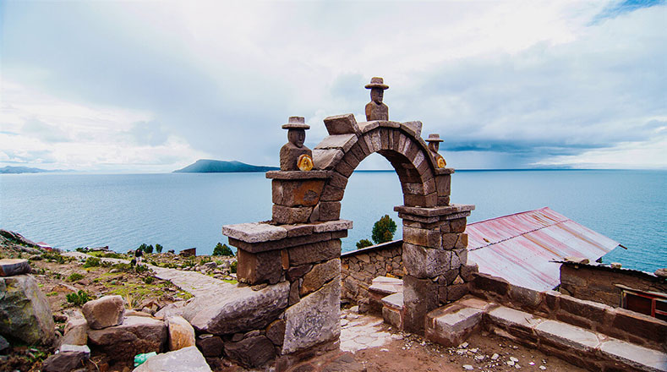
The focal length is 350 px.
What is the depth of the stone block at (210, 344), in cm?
365.2
